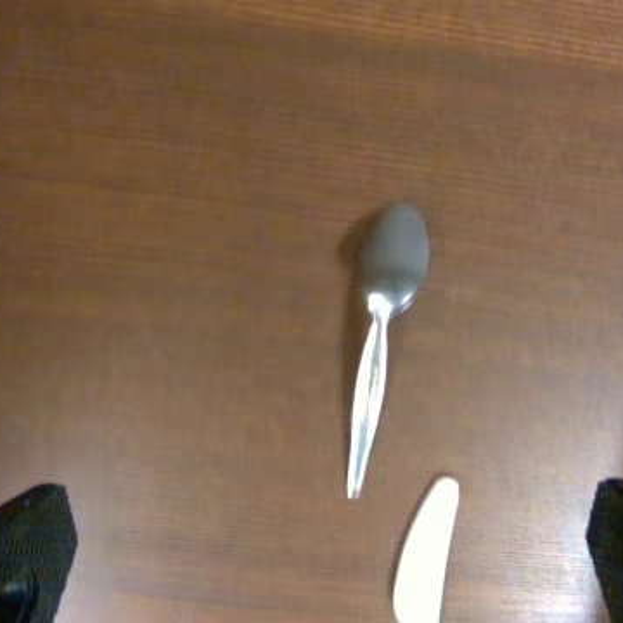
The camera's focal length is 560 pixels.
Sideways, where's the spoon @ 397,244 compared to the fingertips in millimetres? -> Right: 26mm.
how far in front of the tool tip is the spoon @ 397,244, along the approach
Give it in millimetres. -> Around 151mm.
